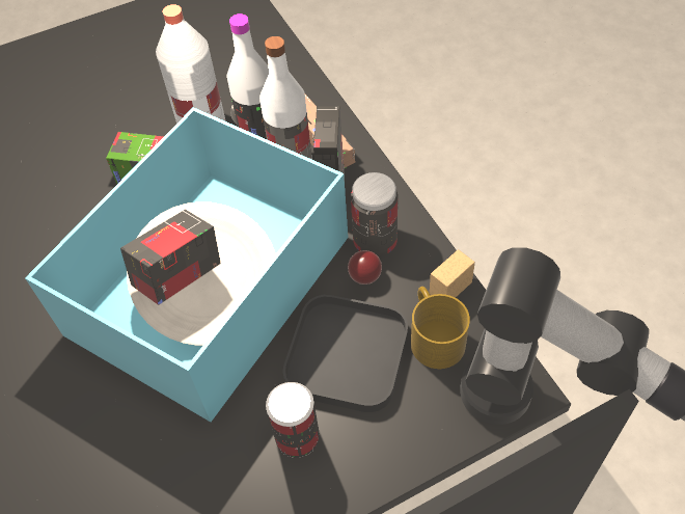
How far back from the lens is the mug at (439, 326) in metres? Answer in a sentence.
The image puts the mug at (439, 326) at a depth of 1.31m.
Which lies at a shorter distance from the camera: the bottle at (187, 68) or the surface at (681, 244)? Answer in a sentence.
Depth-wise, of the bottle at (187, 68) and the surface at (681, 244), the nearer is the bottle at (187, 68).
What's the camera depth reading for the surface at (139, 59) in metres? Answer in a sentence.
The surface at (139, 59) appears at a camera distance of 1.72m.
